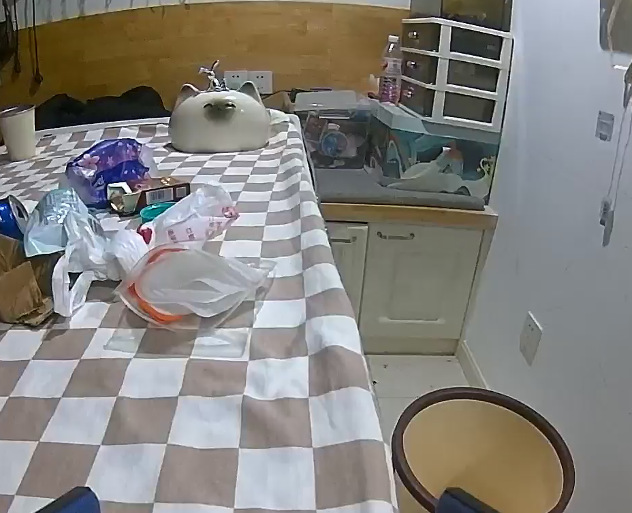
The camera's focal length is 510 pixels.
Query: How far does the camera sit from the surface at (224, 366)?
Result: Looks like 0.31 metres.
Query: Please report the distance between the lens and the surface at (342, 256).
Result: I'd estimate 1.43 metres.
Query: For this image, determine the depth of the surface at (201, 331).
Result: It's about 0.35 metres away.
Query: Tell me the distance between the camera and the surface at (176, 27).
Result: I'd say 1.67 metres.
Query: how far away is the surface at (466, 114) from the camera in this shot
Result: It's about 1.34 metres away.
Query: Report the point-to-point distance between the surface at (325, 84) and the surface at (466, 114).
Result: Estimated: 0.64 metres.
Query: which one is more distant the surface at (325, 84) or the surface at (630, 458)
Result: The surface at (325, 84) is farther.
